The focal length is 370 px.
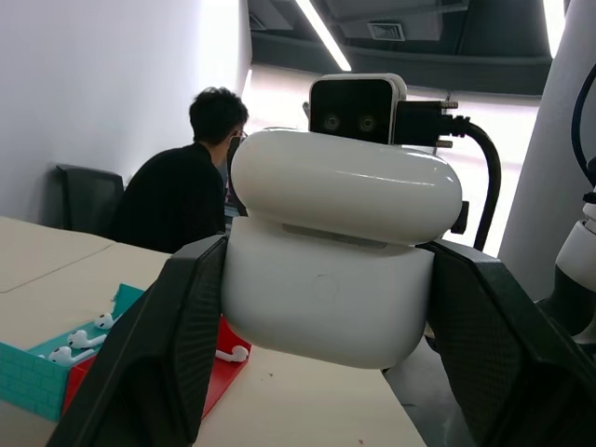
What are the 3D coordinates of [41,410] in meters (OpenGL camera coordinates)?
(-0.160, -0.117, -0.228)

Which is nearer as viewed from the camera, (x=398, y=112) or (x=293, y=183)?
(x=293, y=183)

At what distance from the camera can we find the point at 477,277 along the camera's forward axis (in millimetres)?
72

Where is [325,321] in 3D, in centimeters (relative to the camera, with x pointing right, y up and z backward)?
(0.6, -2.2, -8.3)

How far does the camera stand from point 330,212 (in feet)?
0.26

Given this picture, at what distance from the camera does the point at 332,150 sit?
8.1cm

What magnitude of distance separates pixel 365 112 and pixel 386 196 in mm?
111

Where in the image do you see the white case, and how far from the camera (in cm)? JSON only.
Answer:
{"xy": [340, 246], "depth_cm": 8.6}

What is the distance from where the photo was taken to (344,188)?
77 mm

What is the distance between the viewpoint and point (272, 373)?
36.2 cm

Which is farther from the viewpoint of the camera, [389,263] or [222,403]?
[222,403]

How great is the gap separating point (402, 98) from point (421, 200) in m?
0.11

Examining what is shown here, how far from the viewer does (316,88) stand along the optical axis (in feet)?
0.58

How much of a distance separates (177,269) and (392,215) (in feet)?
0.15

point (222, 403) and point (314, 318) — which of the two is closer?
point (314, 318)

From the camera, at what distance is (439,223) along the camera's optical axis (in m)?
0.08

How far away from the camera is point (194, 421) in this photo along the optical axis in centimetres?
7.0

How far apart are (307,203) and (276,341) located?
33 millimetres
